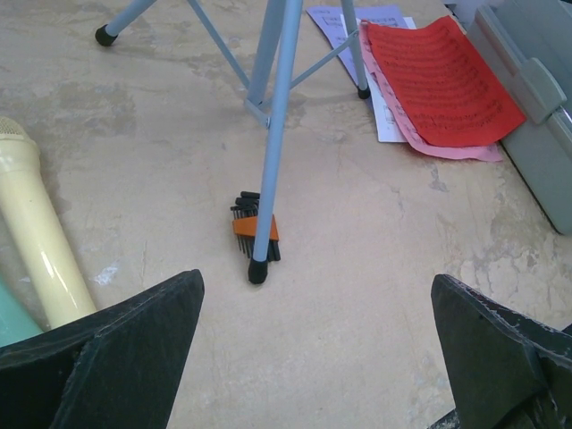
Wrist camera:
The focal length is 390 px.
Question: Where should a robot be, left or right of the yellow microphone, to push it away from the side edge of the picture it's nearest?
Answer: Left

Question: Relative to the yellow microphone, is steering to the right a move away from or toward it?
Answer: Away from

